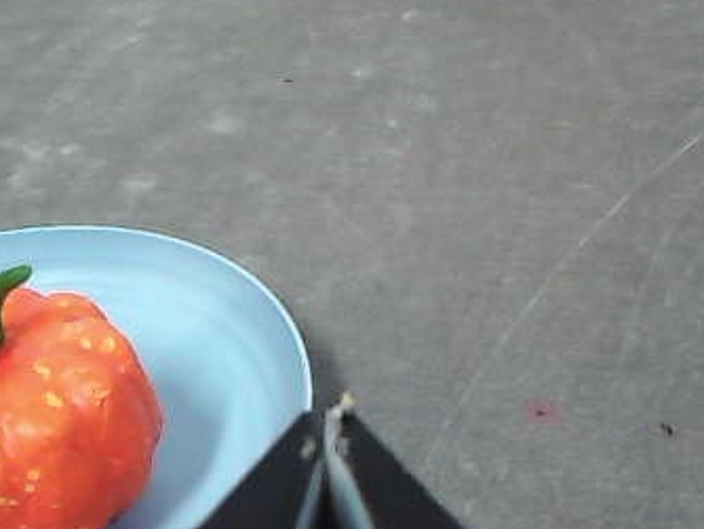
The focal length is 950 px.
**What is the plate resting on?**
A scratched grey surface.

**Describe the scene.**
A light blue plate holding a bumpy orange-red item with a green stem sits at the lower left, partly out of frame. The surface beneath is grey, with scratches, pale smudges and a small pinkish spot. The dark tips of a gripper show at the bottom edge.

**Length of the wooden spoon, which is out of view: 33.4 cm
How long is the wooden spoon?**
The wooden spoon is 33.4 cm long.

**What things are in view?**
A blue plate, an orange-red pumpkin-like item and dark gripper tips are in view on a grey surface.

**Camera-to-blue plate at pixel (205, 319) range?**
about 32.7 centimeters

